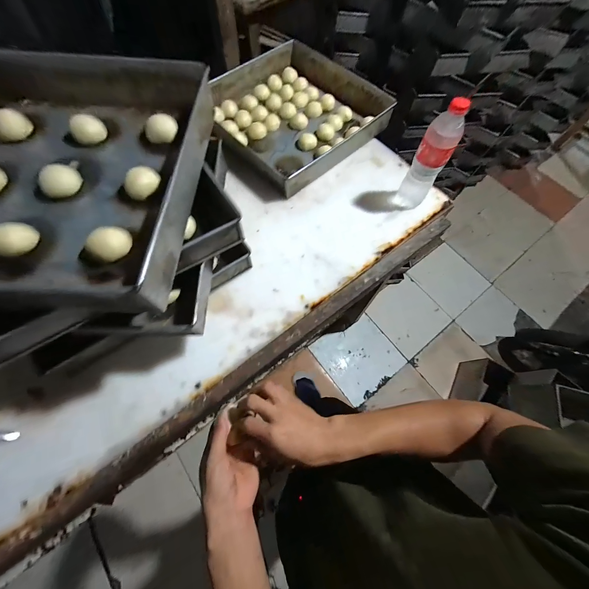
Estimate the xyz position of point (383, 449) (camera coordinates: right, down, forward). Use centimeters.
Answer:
(11.1, 19.3, 32.0)

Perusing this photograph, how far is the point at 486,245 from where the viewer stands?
163.3 centimetres

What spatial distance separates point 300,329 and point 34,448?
487 mm

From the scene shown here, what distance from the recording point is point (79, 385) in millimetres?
467

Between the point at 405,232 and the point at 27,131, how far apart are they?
2.389ft

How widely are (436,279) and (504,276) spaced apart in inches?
14.97

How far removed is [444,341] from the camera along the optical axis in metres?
1.420

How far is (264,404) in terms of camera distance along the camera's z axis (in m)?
0.324

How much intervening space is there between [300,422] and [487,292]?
163.0cm

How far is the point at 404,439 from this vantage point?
1.053 feet

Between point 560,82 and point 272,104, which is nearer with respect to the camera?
point 272,104

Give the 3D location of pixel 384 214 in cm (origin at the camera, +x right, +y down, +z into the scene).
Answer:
(21.8, -19.6, 62.5)

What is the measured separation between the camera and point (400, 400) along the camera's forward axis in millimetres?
1273

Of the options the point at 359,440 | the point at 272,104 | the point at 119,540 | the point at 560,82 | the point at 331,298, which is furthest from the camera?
the point at 560,82

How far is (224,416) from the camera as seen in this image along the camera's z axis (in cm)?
35.6

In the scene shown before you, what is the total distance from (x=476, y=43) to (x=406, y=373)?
140.5 cm

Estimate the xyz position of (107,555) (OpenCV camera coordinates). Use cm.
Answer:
(-74.3, 103.3, 101.9)

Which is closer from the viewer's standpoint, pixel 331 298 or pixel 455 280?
pixel 331 298

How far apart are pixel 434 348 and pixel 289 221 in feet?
3.946

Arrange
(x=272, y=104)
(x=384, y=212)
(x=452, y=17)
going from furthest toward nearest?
(x=452, y=17) > (x=272, y=104) > (x=384, y=212)

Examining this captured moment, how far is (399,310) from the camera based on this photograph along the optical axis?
147.5 centimetres

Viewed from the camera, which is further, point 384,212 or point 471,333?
point 471,333

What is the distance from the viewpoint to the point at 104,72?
42.2cm
